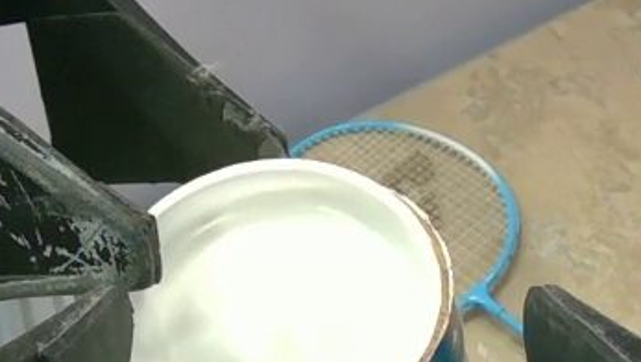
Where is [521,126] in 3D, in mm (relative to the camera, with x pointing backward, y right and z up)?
(-699, 176, 47)

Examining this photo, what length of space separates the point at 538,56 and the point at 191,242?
2.106 ft

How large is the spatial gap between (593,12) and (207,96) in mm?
633

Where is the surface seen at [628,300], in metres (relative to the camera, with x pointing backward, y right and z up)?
(-0.566, 0.221, -0.085)

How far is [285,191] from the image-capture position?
0.175m

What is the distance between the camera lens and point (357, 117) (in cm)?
77.2

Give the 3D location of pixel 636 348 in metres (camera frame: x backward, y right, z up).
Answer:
(-0.106, 0.043, -0.023)

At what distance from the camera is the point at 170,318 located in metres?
0.157

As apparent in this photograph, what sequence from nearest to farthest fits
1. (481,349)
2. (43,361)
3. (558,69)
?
(43,361)
(481,349)
(558,69)

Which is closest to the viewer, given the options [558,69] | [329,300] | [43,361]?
[43,361]

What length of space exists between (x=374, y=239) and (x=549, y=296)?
42 millimetres

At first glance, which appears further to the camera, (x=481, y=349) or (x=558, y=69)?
(x=558, y=69)

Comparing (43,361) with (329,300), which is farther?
(329,300)

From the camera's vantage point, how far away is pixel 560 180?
0.651m

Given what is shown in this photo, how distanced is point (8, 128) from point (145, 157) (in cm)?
9.3

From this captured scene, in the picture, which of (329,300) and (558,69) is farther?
(558,69)

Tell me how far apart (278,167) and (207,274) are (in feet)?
0.094

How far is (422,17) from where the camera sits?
773mm

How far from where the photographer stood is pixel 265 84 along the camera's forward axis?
751 mm

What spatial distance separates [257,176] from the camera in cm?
17.5

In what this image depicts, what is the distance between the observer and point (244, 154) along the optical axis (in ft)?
0.751

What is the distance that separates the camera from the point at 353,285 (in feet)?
0.525

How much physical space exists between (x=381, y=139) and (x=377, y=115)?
0.033 meters
